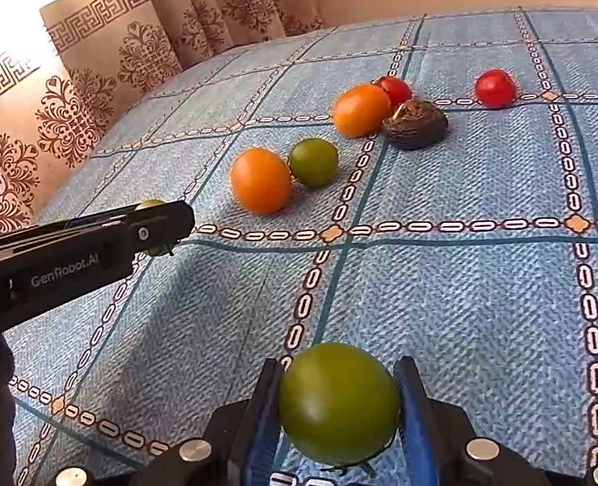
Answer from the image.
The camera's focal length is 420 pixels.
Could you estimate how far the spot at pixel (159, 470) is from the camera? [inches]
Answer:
2.8
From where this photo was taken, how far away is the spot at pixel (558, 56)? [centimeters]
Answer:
28.3
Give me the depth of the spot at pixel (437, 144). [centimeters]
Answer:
25.1
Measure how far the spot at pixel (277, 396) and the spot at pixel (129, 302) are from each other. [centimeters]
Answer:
16.2
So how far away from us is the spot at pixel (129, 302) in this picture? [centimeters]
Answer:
23.7
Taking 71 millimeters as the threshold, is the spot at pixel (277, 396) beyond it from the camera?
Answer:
yes
